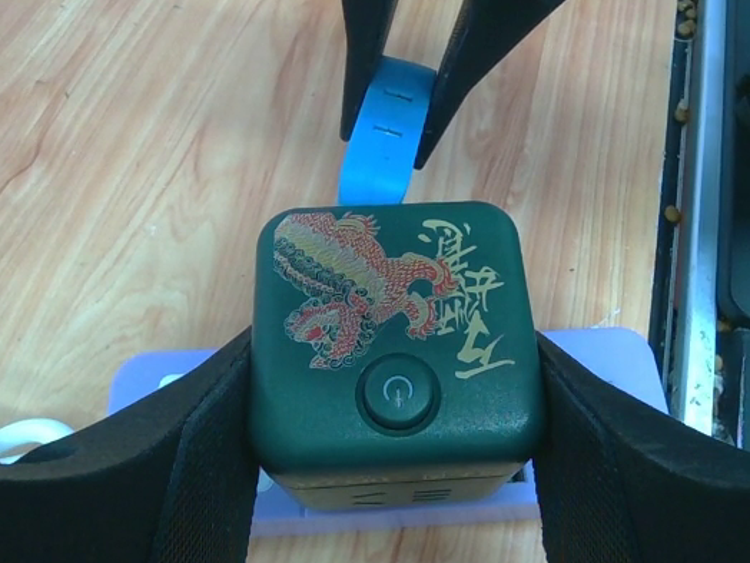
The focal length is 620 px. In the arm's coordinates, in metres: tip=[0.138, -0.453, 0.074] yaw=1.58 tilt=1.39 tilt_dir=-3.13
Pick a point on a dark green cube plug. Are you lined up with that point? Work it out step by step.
Dark green cube plug: at (397, 416)
Going straight down, the gripper lands at: (403, 338)
Error right in the image ≈ -0.001 m
Error up in the image ≈ -0.027 m
Image right, in the arm's axes = (cos(yaw), sin(yaw)) = (cos(1.58), sin(1.58)) = (-0.009, 1.000)
Image up, in the arm's axes = (-sin(yaw), cos(yaw)) = (-1.000, -0.009)
Move = error right × image right + error up × image up = -0.001 × (-0.009, 1.000) + (-0.027) × (-1.000, -0.009) = (0.027, -0.001) m
Target = tip + move = (0.138, -0.453) + (0.027, -0.001) = (0.165, -0.454) m
Length of the move = √(0.027² + (-0.001)²) = 0.027 m
Lined up (within 0.02 m)? 0.027 ≥ 0.02, so no
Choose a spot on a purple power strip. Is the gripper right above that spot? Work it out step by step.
Purple power strip: at (611, 351)
Going straight down, the gripper lands at: (403, 338)
Error right in the image ≈ 0.060 m
Error up in the image ≈ 0.009 m (as if seen from straight overhead; perspective puts the point's pixel below the landing spot)
Image right, in the arm's axes = (cos(yaw), sin(yaw)) = (cos(1.58), sin(1.58)) = (-0.009, 1.000)
Image up, in the arm's axes = (-sin(yaw), cos(yaw)) = (-1.000, -0.009)
Move = error right × image right + error up × image up = 0.060 × (-0.009, 1.000) + 0.009 × (-1.000, -0.009) = (-0.010, 0.060) m
Target = tip + move = (0.138, -0.453) + (-0.010, 0.060) = (0.128, -0.393) m
Length of the move = √((-0.010)² + 0.060²) = 0.061 m
Lined up (within 0.02 m)? 0.061 ≥ 0.02, so no
